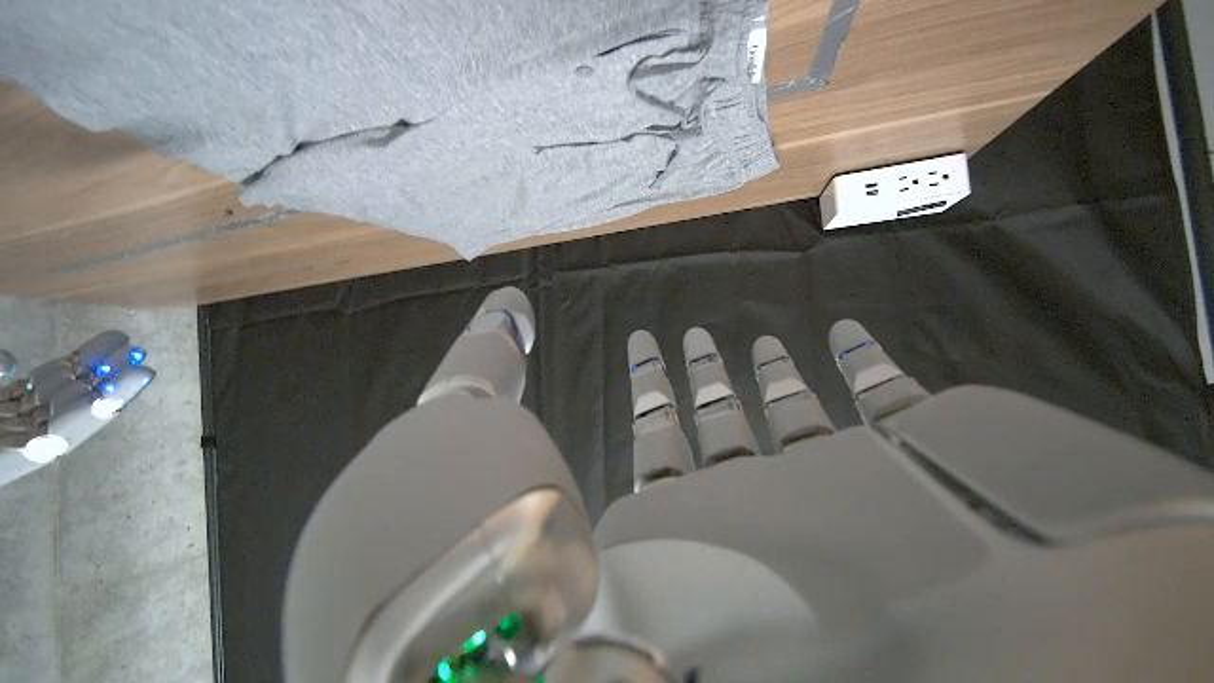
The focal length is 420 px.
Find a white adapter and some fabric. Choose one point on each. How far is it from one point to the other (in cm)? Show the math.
White adapter: pixel (900, 190), depth ≈ 50.3 cm
Fabric: pixel (478, 124), depth ≈ 34.2 cm
Offset across the image ≈ 45.5 cm
Depth offset = 50.3 - 34.2 = 16.1 cm
Straight-line distance = √(offset across the image² + depth offset²) = √(45.5² + 16.1²) = 48.3 cm
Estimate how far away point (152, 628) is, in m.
0.84
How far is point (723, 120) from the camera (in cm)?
35.4
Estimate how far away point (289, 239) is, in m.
0.58
